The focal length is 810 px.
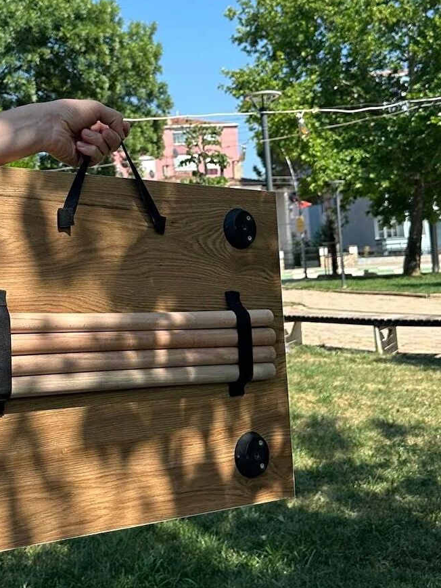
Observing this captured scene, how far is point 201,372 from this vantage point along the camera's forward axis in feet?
5.15

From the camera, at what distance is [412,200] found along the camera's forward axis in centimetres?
2908

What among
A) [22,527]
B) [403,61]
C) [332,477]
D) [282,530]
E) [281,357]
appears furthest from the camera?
[403,61]

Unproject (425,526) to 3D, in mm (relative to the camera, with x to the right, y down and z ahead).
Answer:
(1029, 1157, 4348)

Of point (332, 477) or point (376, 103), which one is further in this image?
point (376, 103)

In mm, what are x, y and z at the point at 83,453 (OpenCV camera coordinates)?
(-240, 277, 1451)

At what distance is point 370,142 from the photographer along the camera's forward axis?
89.5 ft

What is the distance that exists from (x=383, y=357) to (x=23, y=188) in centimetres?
924

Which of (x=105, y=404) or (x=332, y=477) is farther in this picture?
(x=332, y=477)

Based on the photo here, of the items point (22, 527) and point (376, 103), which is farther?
point (376, 103)

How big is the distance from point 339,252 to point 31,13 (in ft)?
50.0

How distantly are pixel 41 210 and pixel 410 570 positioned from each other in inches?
118

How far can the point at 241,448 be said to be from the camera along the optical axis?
1.68 meters

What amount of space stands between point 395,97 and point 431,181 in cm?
318

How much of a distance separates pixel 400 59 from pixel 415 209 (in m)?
5.26

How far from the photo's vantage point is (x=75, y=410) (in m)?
1.44

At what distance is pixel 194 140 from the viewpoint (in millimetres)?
27625

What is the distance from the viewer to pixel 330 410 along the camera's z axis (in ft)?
23.4

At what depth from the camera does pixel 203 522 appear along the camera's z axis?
14.8 feet

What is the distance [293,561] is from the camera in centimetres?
396

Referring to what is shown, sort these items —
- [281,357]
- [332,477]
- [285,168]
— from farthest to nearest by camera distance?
1. [285,168]
2. [332,477]
3. [281,357]

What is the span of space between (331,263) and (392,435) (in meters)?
31.1

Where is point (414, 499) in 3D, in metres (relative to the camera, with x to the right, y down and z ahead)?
(1.07, 1.12, 4.76)
